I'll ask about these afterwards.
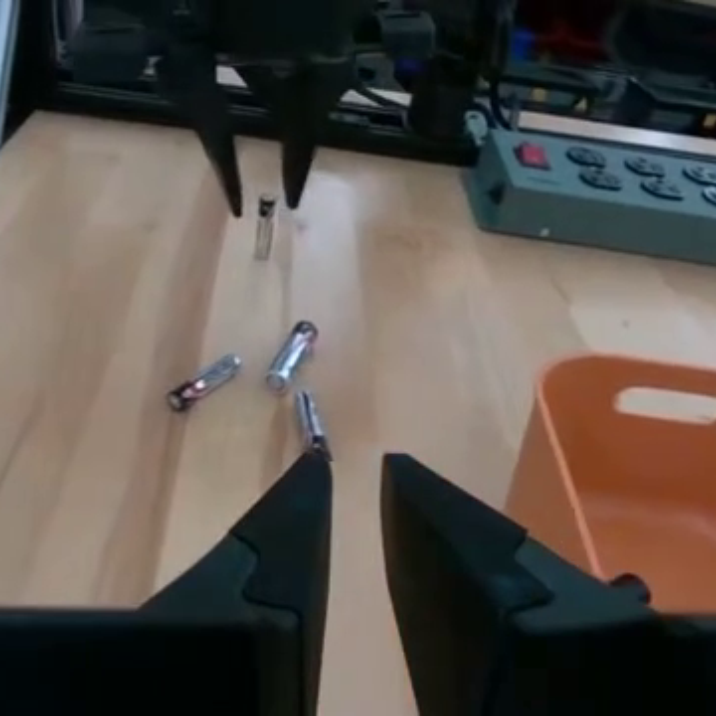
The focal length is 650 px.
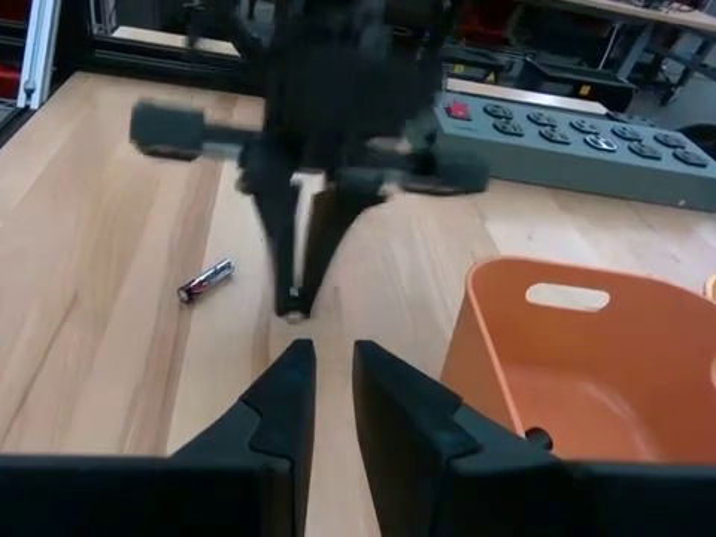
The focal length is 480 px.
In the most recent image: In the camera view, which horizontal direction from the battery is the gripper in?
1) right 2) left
1
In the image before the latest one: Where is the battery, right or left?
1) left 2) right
1
